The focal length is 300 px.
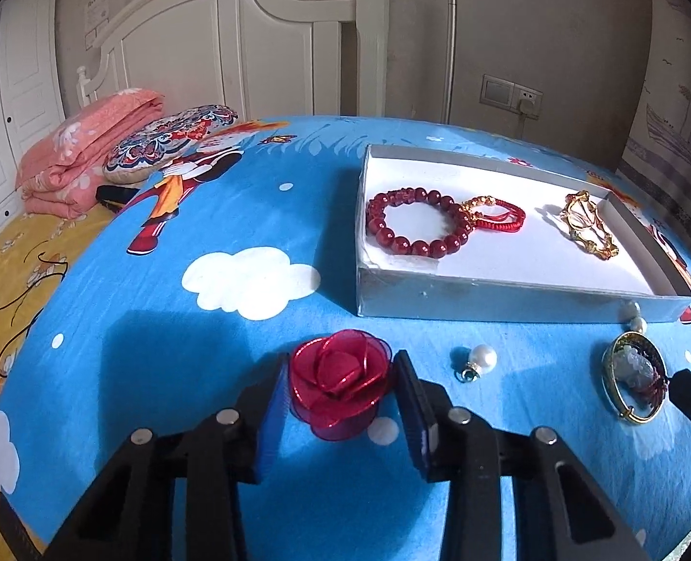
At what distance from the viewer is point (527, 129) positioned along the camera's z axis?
643 mm

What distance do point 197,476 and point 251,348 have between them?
0.087m

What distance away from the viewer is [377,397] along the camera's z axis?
0.102 metres

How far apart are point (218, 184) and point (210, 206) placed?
4.4 centimetres

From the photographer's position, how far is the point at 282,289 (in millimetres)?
164

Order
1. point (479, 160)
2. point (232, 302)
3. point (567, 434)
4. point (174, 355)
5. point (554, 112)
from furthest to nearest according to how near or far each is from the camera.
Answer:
point (554, 112) → point (479, 160) → point (232, 302) → point (174, 355) → point (567, 434)

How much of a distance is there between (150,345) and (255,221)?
0.391 feet

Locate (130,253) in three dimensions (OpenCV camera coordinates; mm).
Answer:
(-172, -23, 193)

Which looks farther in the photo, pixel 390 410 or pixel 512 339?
pixel 512 339

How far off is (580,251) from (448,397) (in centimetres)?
20.4

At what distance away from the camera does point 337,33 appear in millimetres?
586

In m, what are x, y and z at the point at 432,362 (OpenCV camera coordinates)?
(0.040, 0.038, 0.131)

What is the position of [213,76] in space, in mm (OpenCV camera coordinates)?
(-431, -672, 741)

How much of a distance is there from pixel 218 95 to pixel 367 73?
0.505m

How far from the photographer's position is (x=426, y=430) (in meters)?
0.071

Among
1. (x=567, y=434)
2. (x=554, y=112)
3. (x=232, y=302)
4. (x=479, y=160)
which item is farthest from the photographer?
(x=554, y=112)

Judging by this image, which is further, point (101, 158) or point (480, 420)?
point (101, 158)

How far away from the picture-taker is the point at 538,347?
133 millimetres

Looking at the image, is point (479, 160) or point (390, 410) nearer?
point (390, 410)

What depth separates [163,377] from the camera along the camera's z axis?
0.399 feet

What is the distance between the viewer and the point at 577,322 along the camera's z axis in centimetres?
14.1

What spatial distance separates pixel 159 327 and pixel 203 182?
187 mm

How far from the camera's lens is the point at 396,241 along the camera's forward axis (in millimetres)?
176
